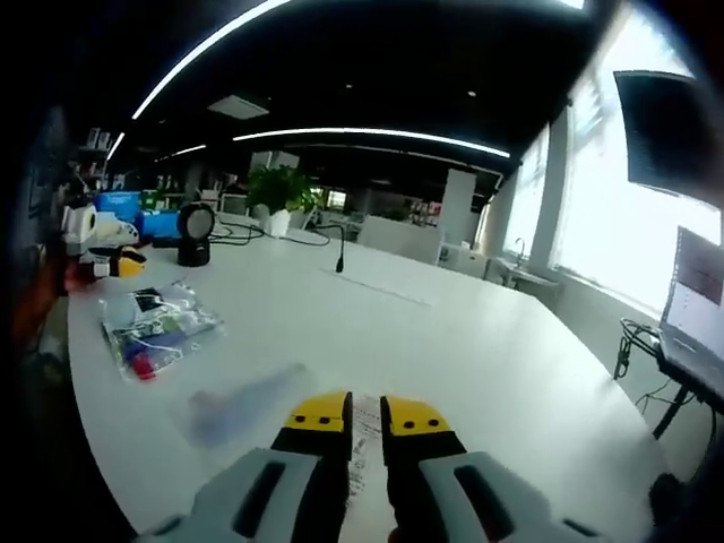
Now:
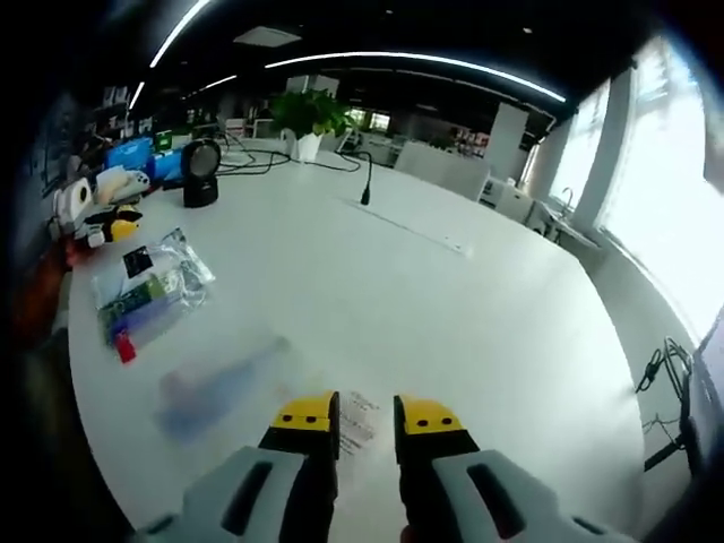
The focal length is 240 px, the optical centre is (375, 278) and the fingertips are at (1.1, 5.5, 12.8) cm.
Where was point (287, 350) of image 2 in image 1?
[304, 372]
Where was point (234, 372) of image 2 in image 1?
[259, 388]
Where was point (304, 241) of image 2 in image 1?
[296, 298]
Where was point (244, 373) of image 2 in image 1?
[268, 389]
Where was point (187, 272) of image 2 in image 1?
[199, 314]
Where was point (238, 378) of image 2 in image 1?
[263, 392]
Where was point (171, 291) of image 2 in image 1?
[186, 327]
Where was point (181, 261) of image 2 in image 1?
[192, 305]
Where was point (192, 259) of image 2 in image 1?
[202, 304]
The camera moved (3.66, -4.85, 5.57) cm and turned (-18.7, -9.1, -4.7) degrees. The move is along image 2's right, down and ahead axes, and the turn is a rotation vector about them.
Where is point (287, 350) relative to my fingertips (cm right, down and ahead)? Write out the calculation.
In image 1: (304, 372)
Lens distortion: small
With the camera's turn undone = (304, 372) rotated by (18.7, 9.1, 4.7) degrees = (344, 284)
Parallax in y = 284 − 350 = -66 px
Pixels from centre = 284 − 278 = 6 px
Depth = (focal length × move down − pixels from centre × move ahead) / parallax = (240 × (-4.85) − 6 × 5.57) / (-66) = (-1164 − 33.42) / (-66) = -1197.42 / (-66) = 18.1 cm
Right of the camera ≈ -7.1 cm
Down from the camera ≈ 5.8 cm
Offset = (right, down, depth) − fingertips = (-7.1, 5.8, 18.1) − (1.1, 5.5, 12.8) = (-8.2, 0.3, 5.3) cm
Would closing now pinch that exact spot? no
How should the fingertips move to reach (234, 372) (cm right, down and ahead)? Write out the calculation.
In image 1: (259, 388)
Lens distortion: significant, but it mostly cancels in the depth
With the camera's turn undone = (259, 388) rotated by (18.7, 9.1, 4.7) degrees = (306, 292)
Parallax in y = 292 − 372 = -80 px
Pixels from centre = 292 − 278 = 14 px
Depth = (focal length × move down − pixels from centre × move ahead) / parallax = (240 × (-4.85) − 14 × 5.57) / (-80) = (-1164 − 77.98) / (-80) = -1241.98 / (-80) = 15.5 cm
Right of the camera ≈ -11.1 cm
Down from the camera ≈ 7.4 cm
Offset = (right, down, depth) − fingertips = (-11.1, 7.4, 15.5) − (1.1, 5.5, 12.8) = (-12.2, 1.9, 2.7) cm
Would closing now pinch that exact spot? no
